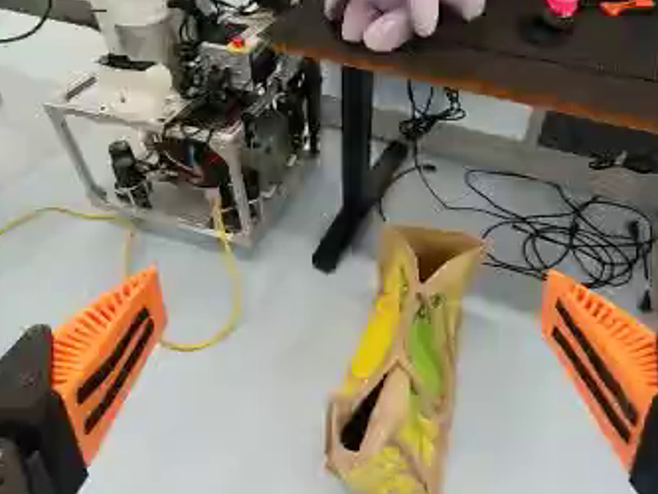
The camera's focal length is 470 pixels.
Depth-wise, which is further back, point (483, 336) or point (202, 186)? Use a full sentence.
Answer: Between point (202, 186) and point (483, 336), the one that lies farther from the camera is point (202, 186).
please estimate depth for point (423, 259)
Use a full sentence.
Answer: In this image, the depth of point (423, 259) is roughly 94.9 cm.
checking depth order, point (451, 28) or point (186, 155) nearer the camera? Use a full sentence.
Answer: Between point (451, 28) and point (186, 155), the one that comes first in depth is point (451, 28).
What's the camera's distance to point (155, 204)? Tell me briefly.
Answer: By my estimate, point (155, 204) is 138.1 cm from the camera.
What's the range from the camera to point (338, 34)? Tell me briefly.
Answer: Point (338, 34) has a depth from the camera of 79.5 cm.
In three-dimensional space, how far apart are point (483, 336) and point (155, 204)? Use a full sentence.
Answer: The vector from point (483, 336) to point (155, 204) has a length of 95.7 cm.
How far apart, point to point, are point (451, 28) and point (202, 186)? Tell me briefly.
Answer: From point (451, 28) to point (202, 186) it is 78.9 cm.
